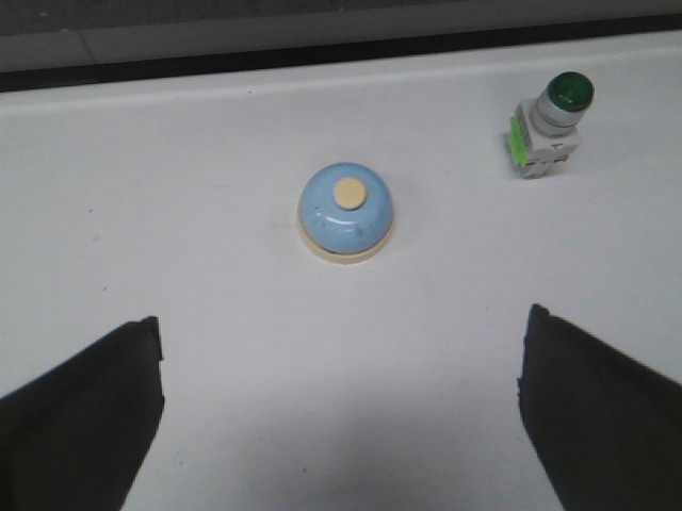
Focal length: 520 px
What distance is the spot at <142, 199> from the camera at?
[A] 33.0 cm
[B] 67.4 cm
A
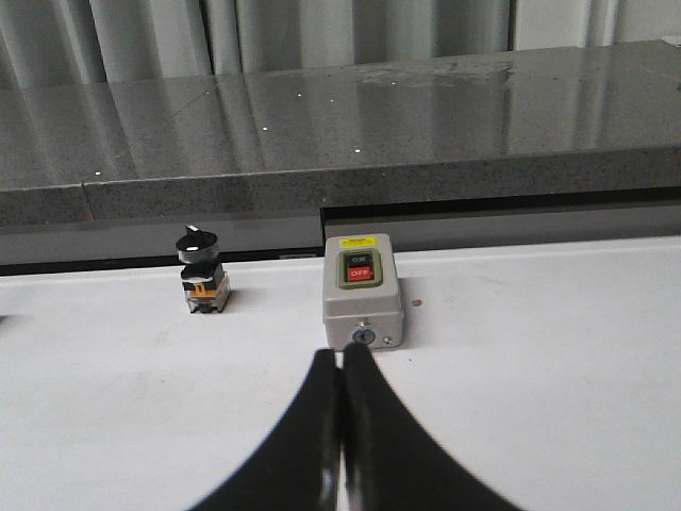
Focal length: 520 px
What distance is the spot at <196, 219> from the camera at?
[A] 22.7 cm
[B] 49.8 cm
B
